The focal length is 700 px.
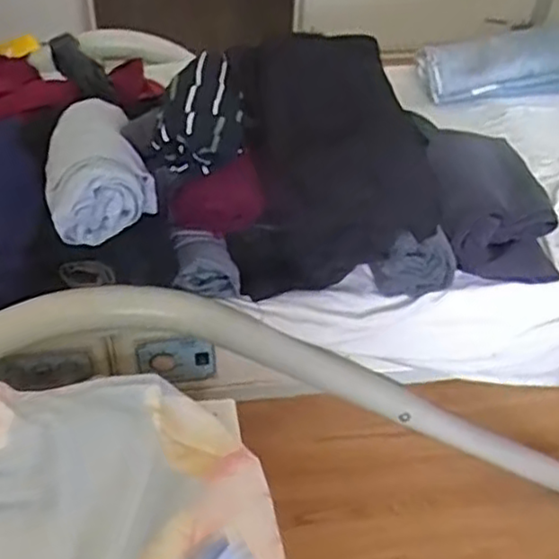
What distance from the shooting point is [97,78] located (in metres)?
0.962

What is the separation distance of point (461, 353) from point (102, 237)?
418 millimetres

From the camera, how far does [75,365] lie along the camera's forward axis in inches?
29.69

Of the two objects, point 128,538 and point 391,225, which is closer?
point 128,538

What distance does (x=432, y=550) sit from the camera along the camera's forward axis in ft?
3.432

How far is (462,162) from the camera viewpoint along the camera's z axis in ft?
2.779

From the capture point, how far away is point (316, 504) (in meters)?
1.081

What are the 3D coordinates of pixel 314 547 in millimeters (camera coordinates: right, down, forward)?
(52, 396, 1021)

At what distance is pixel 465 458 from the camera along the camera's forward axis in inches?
45.42

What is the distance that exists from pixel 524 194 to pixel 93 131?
1.591 feet

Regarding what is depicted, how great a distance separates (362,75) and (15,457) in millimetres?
515

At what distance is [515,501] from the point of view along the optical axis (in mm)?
1097

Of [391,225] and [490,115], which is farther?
[490,115]

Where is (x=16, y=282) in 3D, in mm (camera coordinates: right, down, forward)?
(-250, 3, 666)

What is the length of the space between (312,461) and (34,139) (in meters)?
0.653

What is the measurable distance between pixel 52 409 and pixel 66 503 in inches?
4.14

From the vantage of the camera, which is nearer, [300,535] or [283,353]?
[283,353]

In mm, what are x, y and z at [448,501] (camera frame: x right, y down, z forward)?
(270, 354, 1108)

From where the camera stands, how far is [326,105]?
2.446 feet

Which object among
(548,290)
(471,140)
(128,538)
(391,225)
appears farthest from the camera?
(471,140)

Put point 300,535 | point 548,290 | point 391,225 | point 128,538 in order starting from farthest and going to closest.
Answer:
point 300,535, point 548,290, point 391,225, point 128,538

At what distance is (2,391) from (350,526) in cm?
63.2

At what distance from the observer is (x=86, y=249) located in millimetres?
655
